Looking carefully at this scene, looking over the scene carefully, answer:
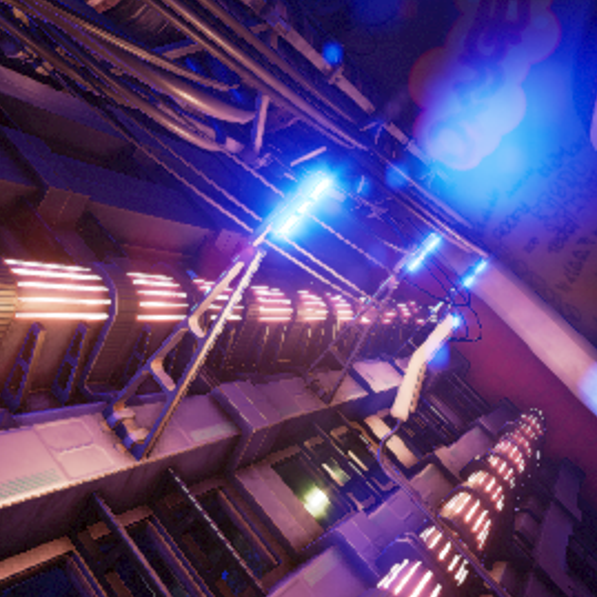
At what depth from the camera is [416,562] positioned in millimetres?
8503

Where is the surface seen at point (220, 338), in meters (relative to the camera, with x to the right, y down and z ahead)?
(-1.10, 0.50, 10.98)

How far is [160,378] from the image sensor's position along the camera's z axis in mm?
7334

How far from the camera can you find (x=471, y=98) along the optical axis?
21.5m

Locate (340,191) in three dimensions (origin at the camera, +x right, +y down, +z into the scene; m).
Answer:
(0.90, -2.25, 14.42)

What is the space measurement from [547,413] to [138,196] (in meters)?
15.0

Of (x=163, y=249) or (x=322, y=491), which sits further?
(x=163, y=249)

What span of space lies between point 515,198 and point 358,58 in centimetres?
722

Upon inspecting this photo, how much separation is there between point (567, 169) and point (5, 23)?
17.4m

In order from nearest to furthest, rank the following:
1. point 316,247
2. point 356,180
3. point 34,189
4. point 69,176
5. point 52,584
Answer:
point 52,584, point 34,189, point 69,176, point 356,180, point 316,247

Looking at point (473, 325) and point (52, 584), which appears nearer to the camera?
point (52, 584)

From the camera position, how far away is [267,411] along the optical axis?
9.86 meters

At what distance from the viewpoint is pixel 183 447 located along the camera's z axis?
8104 mm

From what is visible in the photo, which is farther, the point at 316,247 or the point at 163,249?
the point at 316,247

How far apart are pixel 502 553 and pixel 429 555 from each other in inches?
199

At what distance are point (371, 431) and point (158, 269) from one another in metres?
5.77

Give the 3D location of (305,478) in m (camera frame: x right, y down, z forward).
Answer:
(0.17, 2.56, 11.20)

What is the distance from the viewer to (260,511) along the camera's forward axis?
30.0 ft

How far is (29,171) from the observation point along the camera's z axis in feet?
35.6

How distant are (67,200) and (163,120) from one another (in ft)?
15.9

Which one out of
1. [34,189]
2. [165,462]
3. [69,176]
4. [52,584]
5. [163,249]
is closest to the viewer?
[52,584]

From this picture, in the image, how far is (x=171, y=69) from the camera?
5.21 metres

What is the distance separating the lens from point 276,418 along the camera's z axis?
990 cm
